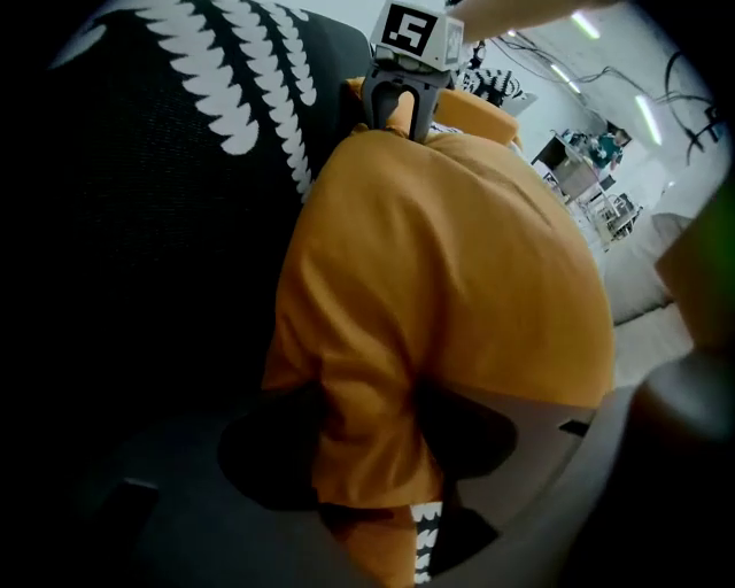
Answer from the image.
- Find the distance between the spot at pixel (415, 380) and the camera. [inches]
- Approximately 3.4 inches
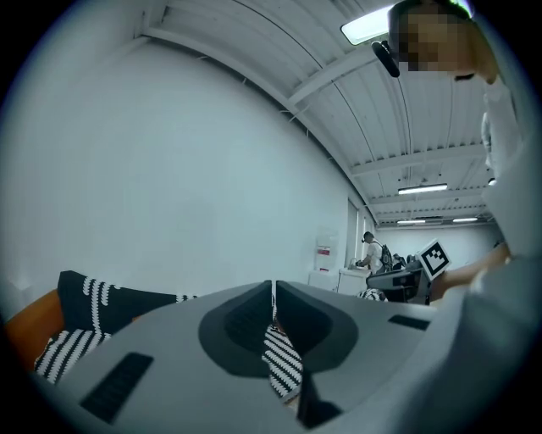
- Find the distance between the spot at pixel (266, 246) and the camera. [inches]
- Approximately 44.4 inches
